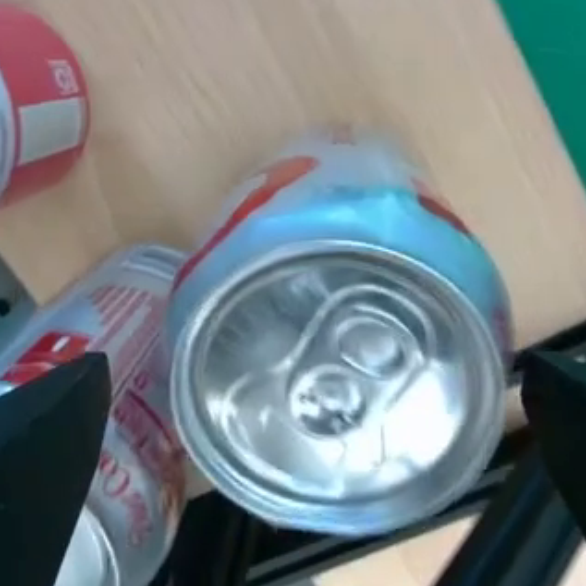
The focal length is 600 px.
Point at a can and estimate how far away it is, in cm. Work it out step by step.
Pixel: (337, 381)
Endpoints: (203, 474), (469, 233)
Apparent span = sqrt((469 - 203)^2 + (474 - 233)^2) = 359 px
Physical span ≈ 6.2 cm
Distance from the camera = focal length * physical span / apparent span = 600 * 6.2 / 359 = 10.4 cm
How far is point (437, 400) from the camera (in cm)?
10.0
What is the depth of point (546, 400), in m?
0.100
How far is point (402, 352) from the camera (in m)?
0.098
